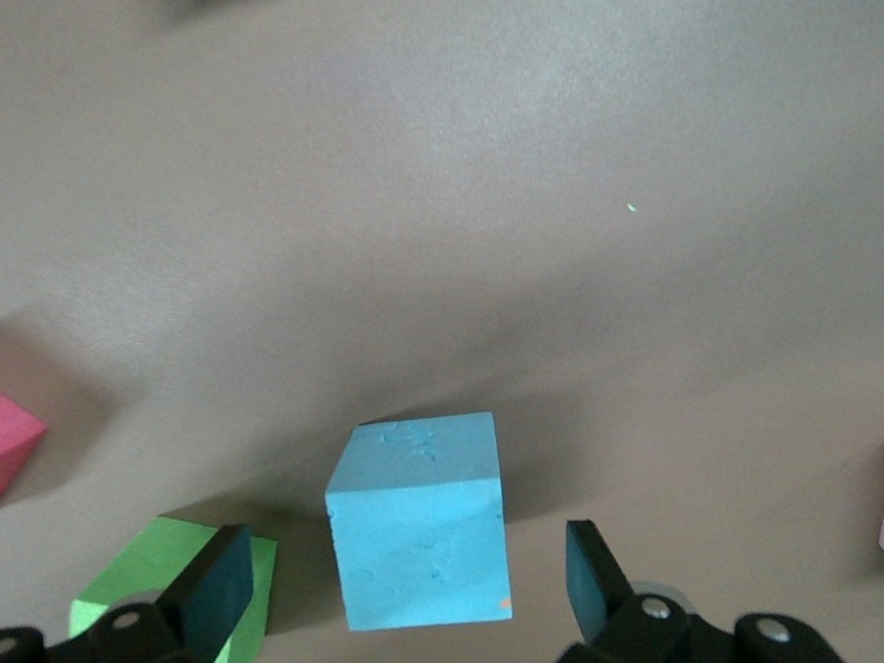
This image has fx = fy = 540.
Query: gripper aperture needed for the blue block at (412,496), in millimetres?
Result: About 60 millimetres
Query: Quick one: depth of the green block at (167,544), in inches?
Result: About 9 inches
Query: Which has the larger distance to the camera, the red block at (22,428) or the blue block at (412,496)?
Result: The red block
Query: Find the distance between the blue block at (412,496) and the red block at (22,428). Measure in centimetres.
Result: About 19 centimetres
